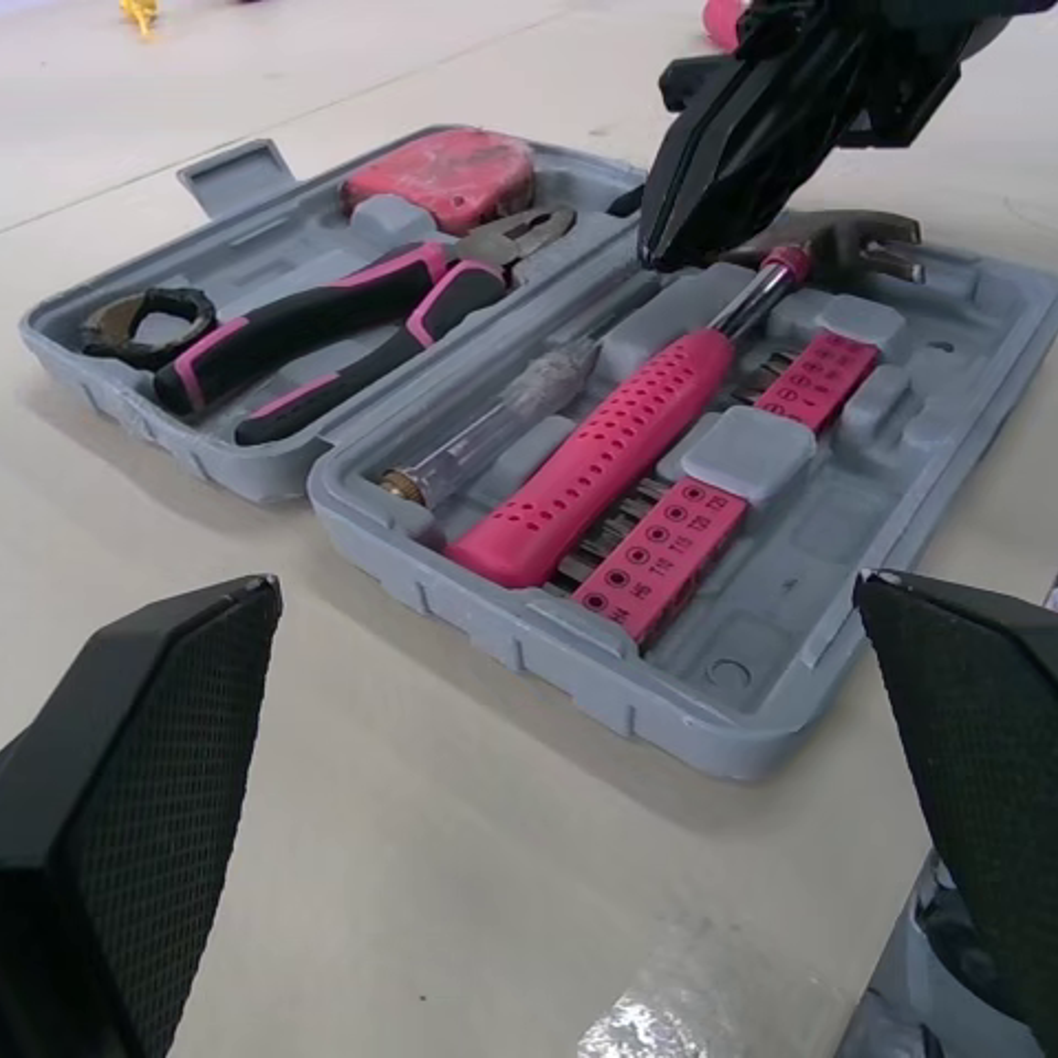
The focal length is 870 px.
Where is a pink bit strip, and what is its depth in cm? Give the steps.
Position in the image: (684, 543)
Edge pixels: (634, 528), (695, 583)
Apparent size = sqrt((695 - 634)**2 + (583 - 528)**2) = 82 px
True size ~ 1.7 cm
Distance = focal length * true size / apparent size = 870 * 1.7 / 82 = 18.0 cm
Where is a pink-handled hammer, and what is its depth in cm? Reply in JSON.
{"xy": [618, 439], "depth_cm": 19.8}
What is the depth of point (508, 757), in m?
0.16
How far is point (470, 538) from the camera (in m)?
0.18
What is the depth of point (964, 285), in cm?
25.7
